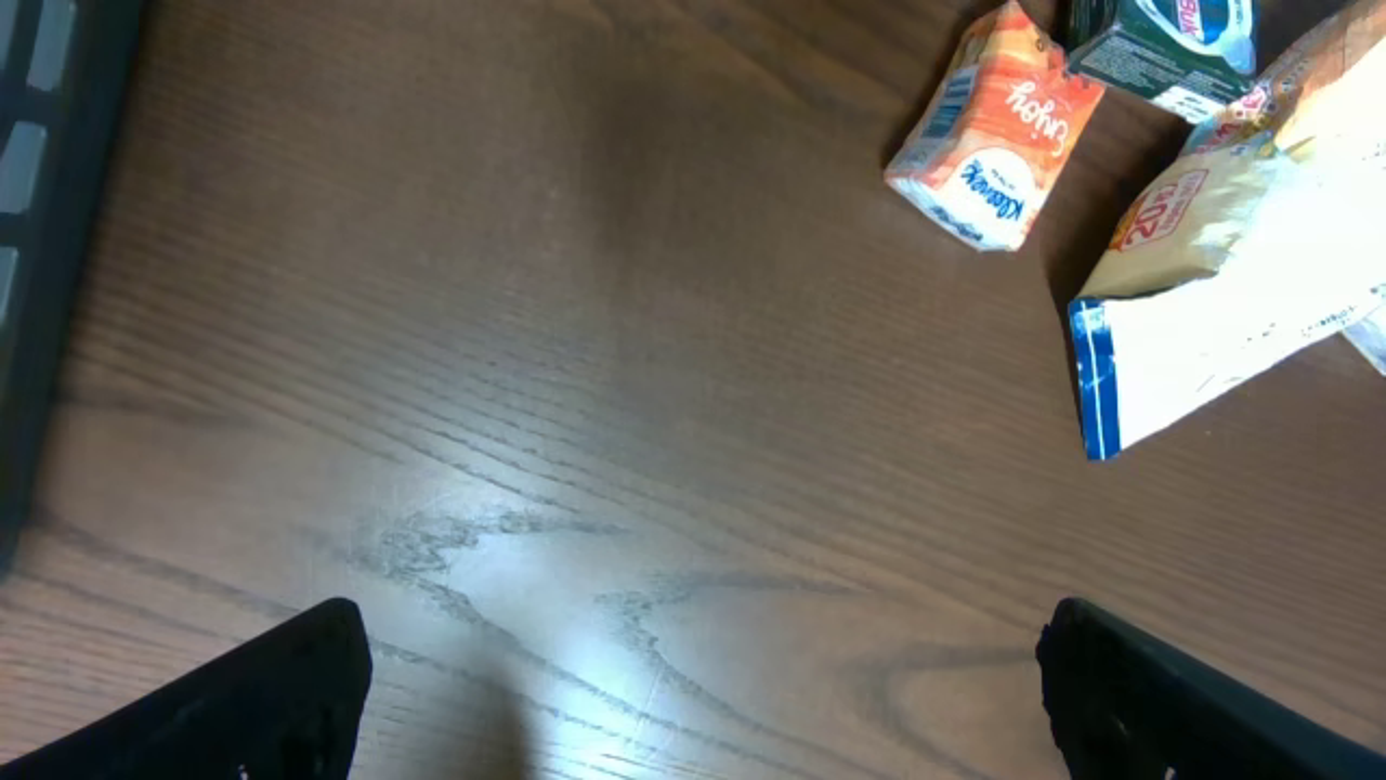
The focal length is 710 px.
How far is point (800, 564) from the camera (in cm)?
29.9
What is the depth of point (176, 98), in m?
0.243
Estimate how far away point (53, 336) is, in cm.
24.4
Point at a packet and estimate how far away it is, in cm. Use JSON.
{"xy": [975, 170], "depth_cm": 24.5}
